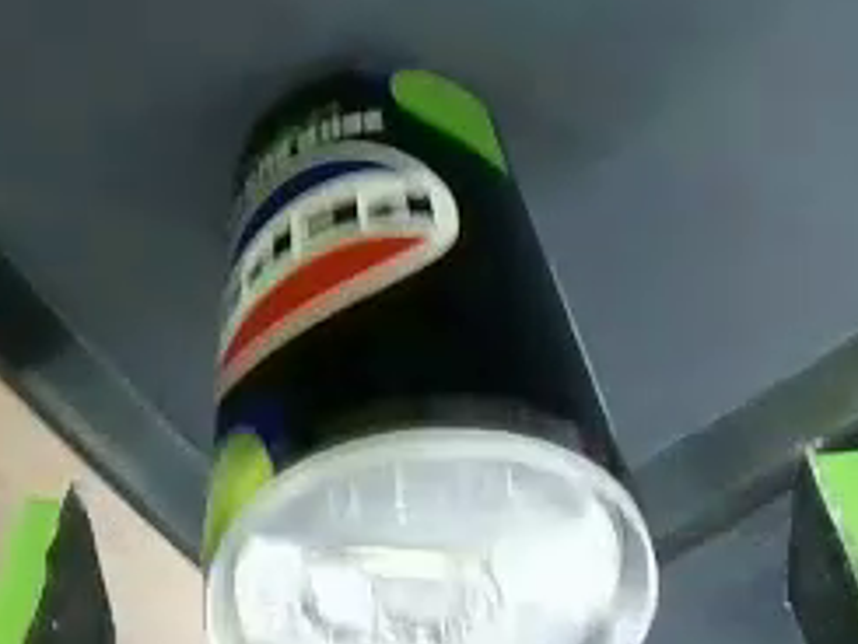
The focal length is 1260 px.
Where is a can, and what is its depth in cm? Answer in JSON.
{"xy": [429, 537], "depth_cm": 13.3}
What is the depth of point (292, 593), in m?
0.133
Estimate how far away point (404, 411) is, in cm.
13.1
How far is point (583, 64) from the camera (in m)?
0.236
